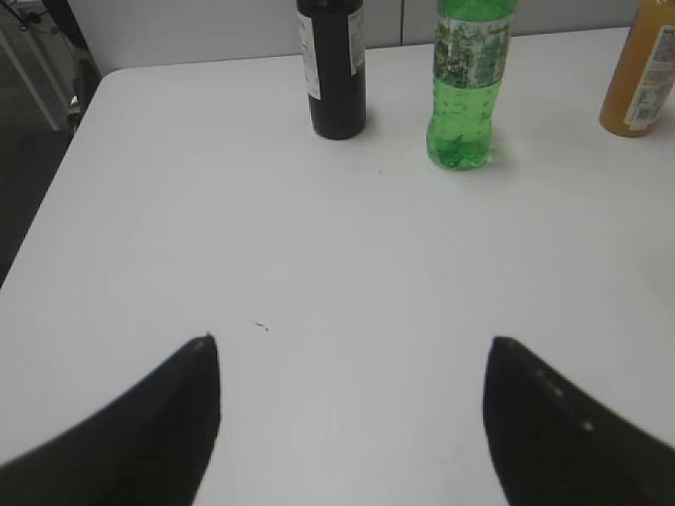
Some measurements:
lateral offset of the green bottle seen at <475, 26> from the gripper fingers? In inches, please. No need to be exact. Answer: right 4in
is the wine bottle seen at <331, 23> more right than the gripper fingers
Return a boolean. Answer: false
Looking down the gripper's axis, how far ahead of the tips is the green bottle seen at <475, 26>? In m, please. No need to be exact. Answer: approximately 0.31m
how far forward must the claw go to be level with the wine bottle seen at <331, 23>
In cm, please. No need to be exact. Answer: approximately 37cm
